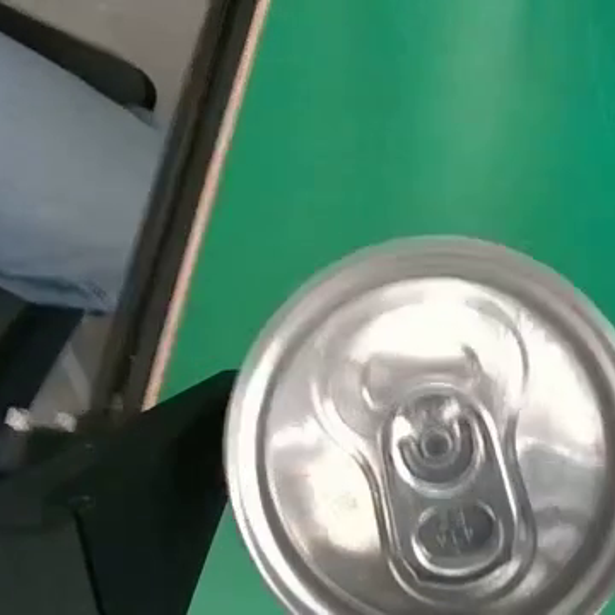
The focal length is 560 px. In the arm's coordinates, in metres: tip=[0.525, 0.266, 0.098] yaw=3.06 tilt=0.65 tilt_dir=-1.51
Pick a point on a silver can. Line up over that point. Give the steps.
Silver can: pixel (439, 434)
Where the gripper would land: (445, 396)
Gap right in the picture ~ 0.000 m
Gap up in the picture ~ -0.009 m
Picture right, in the arm's axes = (cos(yaw), sin(yaw)) = (cos(3.06), sin(3.06)) = (-0.997, 0.082)
Picture up, in the arm's axes = (-sin(yaw), cos(yaw)) = (-0.082, -0.997)
Move = gap right * picture right + gap up * picture up = 0.000 * (-0.997, 0.082) + (-0.009) * (-0.082, -0.997) = (0.001, 0.009) m
Target = tip + move = (0.525, 0.266) + (0.001, 0.009) = (0.526, 0.275) m
Distance to move = sqrt(0.001**2 + 0.009**2) = 0.009 m
Lined up to begin with (within 0.02 m)? 0.009 < 0.02, so yes
